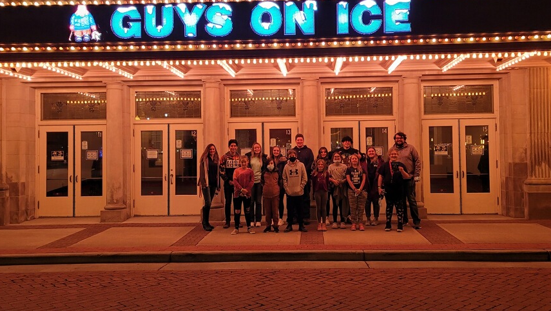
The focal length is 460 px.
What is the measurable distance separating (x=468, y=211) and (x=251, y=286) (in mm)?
7900

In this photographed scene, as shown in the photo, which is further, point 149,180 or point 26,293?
point 149,180

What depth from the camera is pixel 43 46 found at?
9862mm

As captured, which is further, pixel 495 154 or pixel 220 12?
pixel 495 154

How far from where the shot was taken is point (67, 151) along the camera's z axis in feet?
42.6

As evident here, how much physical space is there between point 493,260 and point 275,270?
3.80 meters

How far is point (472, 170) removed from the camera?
12270mm

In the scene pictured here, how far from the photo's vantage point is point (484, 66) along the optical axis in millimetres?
11691

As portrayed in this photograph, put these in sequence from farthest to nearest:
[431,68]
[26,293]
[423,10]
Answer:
[431,68] → [423,10] → [26,293]

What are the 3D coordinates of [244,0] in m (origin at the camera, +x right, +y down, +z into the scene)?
(-0.64, -3.23, 9.60)

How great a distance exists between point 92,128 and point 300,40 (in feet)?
22.2

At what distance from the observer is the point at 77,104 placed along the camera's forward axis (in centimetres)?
1311

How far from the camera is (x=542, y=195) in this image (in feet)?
36.6

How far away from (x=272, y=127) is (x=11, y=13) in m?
6.48

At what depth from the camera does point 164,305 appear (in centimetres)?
578

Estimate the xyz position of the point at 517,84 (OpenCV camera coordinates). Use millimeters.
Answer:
(6256, -1826, 11696)

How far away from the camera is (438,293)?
602cm

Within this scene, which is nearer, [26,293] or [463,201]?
[26,293]

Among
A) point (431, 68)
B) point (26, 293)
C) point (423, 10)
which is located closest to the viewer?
point (26, 293)

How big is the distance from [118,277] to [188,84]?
6641 mm

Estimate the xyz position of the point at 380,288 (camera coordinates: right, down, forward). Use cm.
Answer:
(144, 182, 630)

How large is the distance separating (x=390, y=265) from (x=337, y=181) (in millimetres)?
2829

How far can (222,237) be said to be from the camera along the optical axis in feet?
31.9
